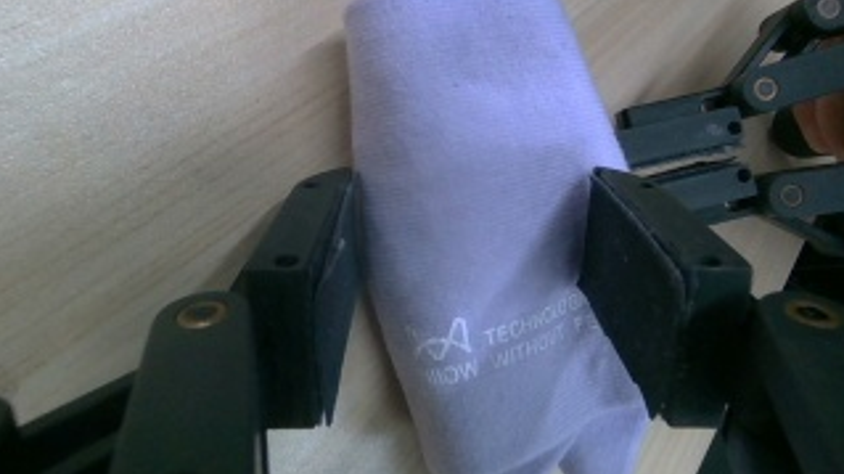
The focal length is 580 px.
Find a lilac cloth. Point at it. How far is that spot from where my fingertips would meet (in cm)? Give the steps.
Where the fingertips would meet: pixel (467, 216), depth ≈ 11.4 cm
Lilac cloth: pixel (482, 131), depth ≈ 9.0 cm
Forward = object depth − fingertip depth = 9.0 − 11.4 = -2.4 cm
Right of the fingertips ≈ 0.0 cm
Down from the fingertips ≈ -1.5 cm
Total distance = √(forward² + right² + down²) = √((-2.4)² + 0.0² + (-1.5)²) = 2.8 cm
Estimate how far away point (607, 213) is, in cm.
8.6
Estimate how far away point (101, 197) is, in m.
0.086
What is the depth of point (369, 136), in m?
0.092
